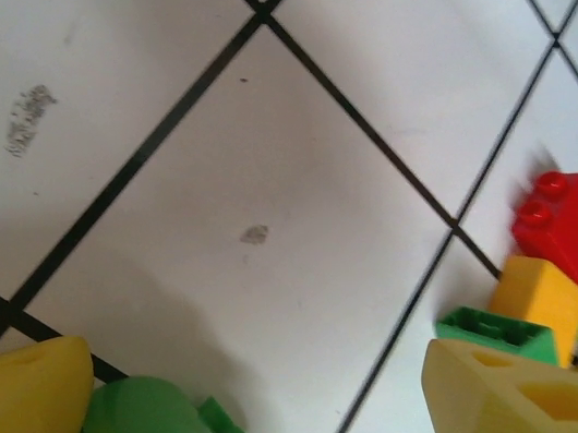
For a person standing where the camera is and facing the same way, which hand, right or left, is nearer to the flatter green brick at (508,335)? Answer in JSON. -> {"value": "right"}
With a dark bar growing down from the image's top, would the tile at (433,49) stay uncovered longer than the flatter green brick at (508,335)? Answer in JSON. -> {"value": "no"}
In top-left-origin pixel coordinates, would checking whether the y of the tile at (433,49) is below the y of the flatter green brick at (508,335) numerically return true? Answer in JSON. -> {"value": "yes"}
